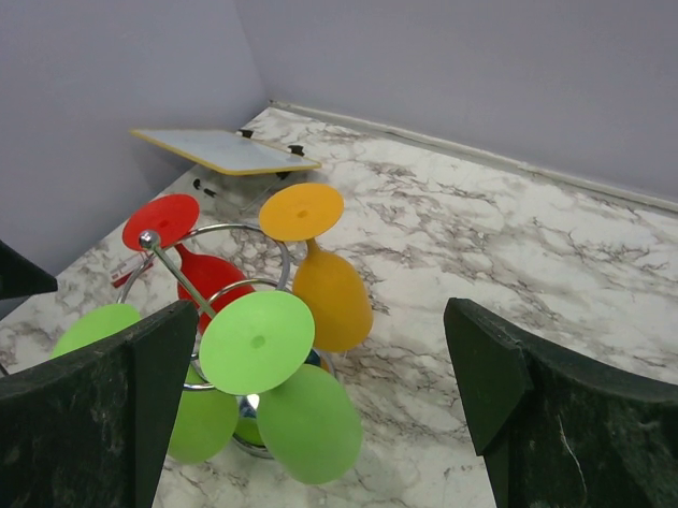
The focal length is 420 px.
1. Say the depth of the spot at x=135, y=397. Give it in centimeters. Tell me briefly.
About 10.3 cm.
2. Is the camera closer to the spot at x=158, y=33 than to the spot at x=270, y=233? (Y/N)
N.
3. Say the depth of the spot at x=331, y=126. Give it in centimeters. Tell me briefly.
Roughly 87.3 cm.
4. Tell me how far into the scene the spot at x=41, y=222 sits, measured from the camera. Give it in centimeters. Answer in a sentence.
I'd estimate 72.8 cm.
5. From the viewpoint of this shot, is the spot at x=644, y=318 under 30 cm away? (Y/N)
N.
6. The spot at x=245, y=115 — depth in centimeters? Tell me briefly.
99.0 cm or so.
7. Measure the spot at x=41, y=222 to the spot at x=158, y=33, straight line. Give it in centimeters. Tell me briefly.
Estimated: 39.8 cm.
